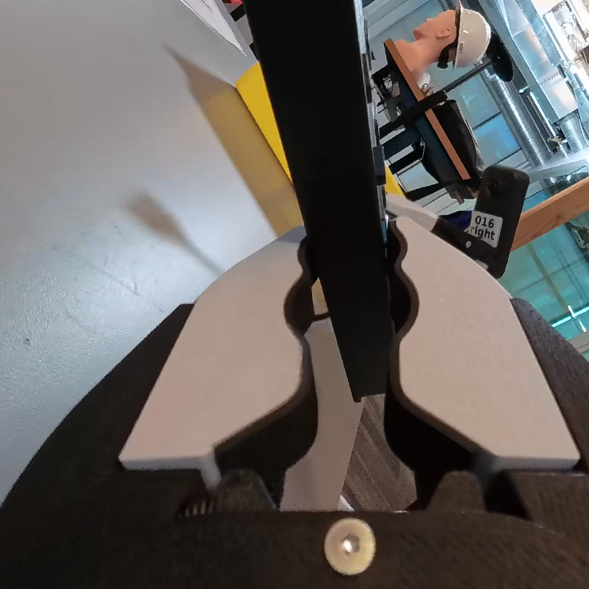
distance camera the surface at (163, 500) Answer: 2.5 in
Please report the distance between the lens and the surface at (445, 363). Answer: 3.0 in
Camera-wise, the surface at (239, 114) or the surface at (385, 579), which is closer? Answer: the surface at (385, 579)
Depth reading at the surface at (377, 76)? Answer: 72.9 in
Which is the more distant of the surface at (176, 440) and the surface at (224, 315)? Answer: the surface at (224, 315)
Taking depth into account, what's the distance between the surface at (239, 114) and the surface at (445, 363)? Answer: 17.3 in
